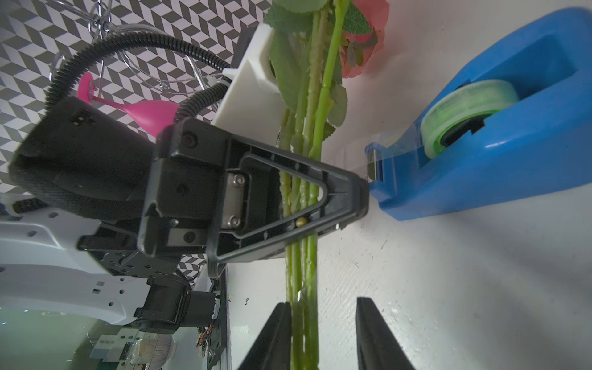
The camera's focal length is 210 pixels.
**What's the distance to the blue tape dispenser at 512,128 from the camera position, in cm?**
Maybe 7.8 cm.

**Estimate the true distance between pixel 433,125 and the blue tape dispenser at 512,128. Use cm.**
About 3.0 cm.

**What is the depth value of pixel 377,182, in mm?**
124 mm from the camera.

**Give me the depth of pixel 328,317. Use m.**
The depth is 0.176 m.

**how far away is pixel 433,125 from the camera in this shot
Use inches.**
I'd say 4.1 in.

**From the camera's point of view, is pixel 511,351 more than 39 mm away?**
Yes

